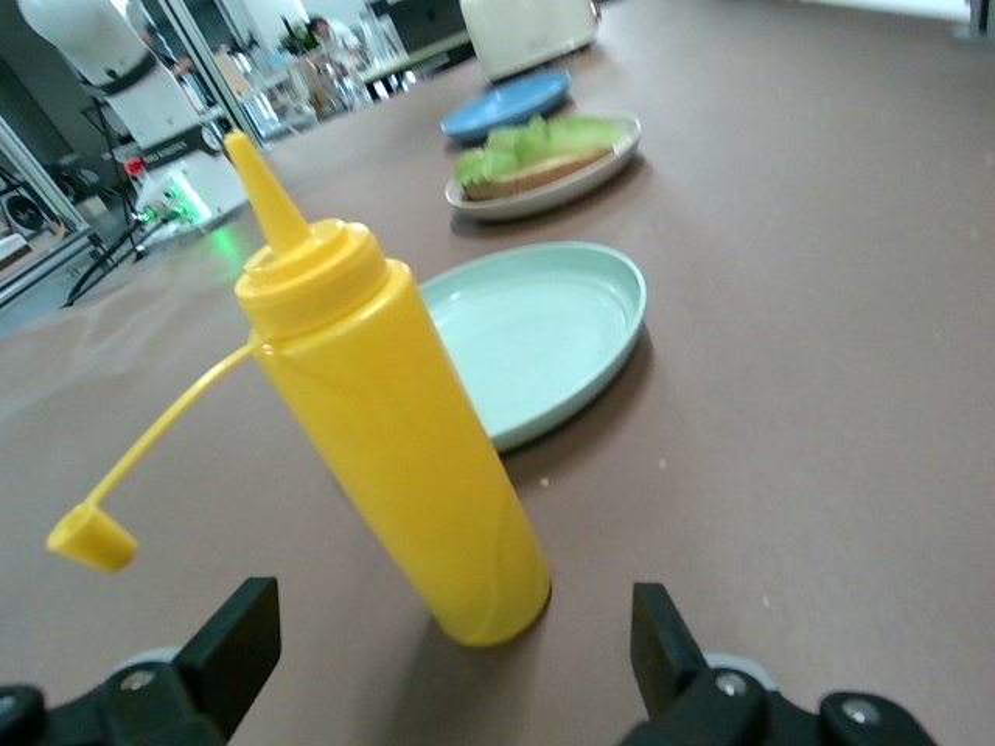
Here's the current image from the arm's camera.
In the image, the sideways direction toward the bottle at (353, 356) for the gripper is left.
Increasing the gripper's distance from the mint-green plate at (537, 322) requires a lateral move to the left.
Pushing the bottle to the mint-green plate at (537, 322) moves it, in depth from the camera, farther
